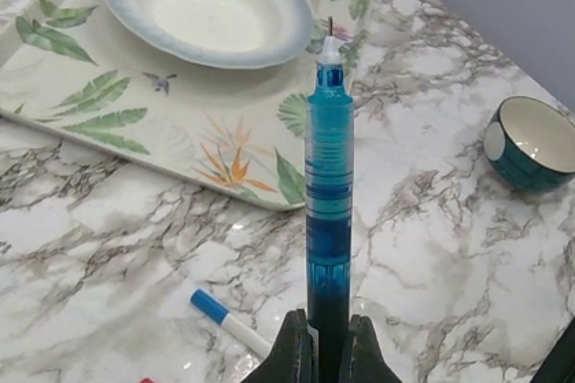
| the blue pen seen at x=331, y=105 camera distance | 9.9 centimetres |
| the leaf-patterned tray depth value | 47.6 centimetres |
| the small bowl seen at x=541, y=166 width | 10.7 centimetres |
